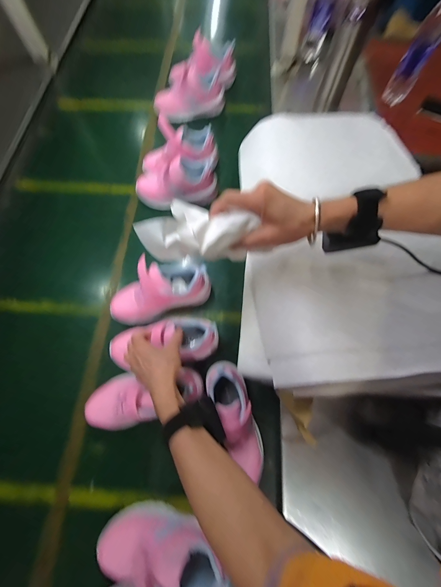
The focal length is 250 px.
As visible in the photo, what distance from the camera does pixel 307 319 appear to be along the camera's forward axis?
1.202ft

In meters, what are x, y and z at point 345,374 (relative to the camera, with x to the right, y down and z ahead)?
(0.163, 0.106, 0.322)

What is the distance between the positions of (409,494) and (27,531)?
0.990m

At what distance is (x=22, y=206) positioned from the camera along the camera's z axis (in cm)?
63.3

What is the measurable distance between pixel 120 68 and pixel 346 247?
1.170m

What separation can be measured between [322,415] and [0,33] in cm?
138.1

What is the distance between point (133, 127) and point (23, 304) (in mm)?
871

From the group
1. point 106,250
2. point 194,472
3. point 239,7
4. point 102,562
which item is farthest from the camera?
point 239,7

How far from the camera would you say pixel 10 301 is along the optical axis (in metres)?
0.572

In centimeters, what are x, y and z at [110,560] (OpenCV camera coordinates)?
(-16.0, 38.9, 35.7)

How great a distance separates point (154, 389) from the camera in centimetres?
35.2

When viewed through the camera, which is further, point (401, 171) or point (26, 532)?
point (26, 532)

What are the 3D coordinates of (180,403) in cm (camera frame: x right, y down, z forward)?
(-5.4, 15.0, 33.3)

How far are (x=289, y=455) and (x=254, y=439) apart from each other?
6.9 cm

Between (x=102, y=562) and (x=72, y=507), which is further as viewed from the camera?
(x=72, y=507)

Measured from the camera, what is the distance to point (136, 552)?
0.359 metres

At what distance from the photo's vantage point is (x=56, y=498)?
0.453 meters

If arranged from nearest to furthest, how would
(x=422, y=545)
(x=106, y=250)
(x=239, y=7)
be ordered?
(x=422, y=545), (x=106, y=250), (x=239, y=7)

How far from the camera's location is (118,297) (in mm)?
533

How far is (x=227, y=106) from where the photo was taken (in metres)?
0.789

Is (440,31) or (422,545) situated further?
(440,31)

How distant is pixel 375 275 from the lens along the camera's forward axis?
1.261 ft

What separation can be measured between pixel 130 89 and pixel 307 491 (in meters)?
1.422
